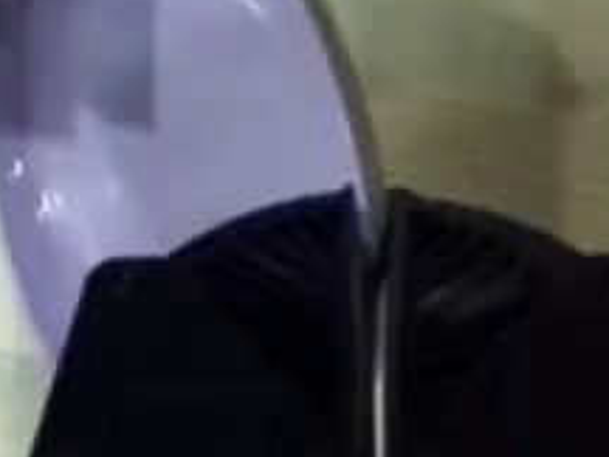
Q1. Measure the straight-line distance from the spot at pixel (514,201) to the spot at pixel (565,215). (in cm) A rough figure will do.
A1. approximately 2 centimetres

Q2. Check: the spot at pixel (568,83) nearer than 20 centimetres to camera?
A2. no

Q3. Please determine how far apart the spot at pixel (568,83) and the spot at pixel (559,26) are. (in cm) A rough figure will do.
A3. approximately 2 centimetres

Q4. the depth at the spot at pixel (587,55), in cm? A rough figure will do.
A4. approximately 34 centimetres

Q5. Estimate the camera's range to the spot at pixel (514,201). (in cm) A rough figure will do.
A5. approximately 37 centimetres

